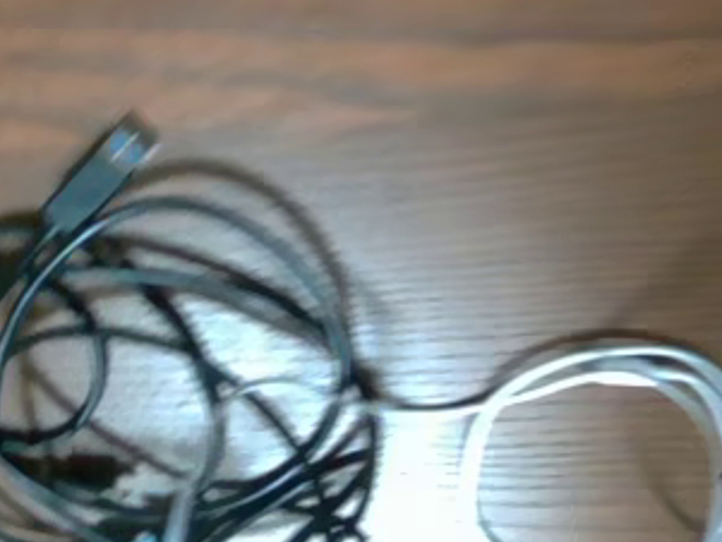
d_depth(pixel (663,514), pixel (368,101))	43 millimeters
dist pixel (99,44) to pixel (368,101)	87 millimeters
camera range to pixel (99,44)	247 millimeters
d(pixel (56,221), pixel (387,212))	112 millimeters
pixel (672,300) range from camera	265 millimeters
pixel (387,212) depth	260 millimeters
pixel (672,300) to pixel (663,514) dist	86 millimeters
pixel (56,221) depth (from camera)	262 millimeters
